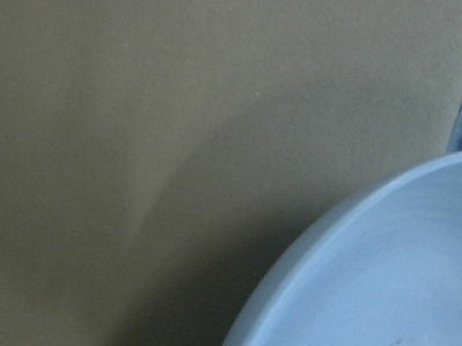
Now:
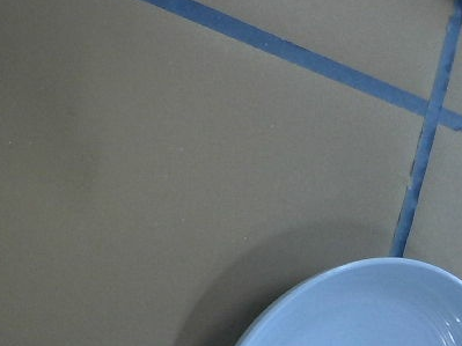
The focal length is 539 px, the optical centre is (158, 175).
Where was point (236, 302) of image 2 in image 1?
[232, 189]
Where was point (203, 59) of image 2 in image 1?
out of view
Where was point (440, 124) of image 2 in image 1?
out of view
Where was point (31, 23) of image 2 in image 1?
out of view
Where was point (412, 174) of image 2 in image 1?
out of view
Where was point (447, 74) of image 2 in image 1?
out of view
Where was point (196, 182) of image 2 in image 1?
out of view
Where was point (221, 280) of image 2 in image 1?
[213, 151]
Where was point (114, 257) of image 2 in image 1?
[45, 84]
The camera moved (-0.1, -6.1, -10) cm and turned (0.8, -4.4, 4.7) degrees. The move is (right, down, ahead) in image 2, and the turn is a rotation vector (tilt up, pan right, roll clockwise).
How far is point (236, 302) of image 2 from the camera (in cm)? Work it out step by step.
Match in image 1: (232, 189)
Lens distortion: small
Without the rotation = (232, 189) rotated by (-0.8, 4.4, -4.7) degrees = (276, 189)
Disparity in y = 189 − 302 = -113 px
Pixels from centre = 189 − 175 = 14 px
Depth = (focal length × move down − pixels from centre × move ahead) / disparity = (539 × (-6.1) − 14 × (-10)) / (-113) = (-3287.9 − (-140)) / (-113) = -3147.9 / (-113) = 27.9 cm
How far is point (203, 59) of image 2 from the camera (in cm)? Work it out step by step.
Match in image 1: out of view, so can't triangulate
Depth by eye ≈ 26.8 cm
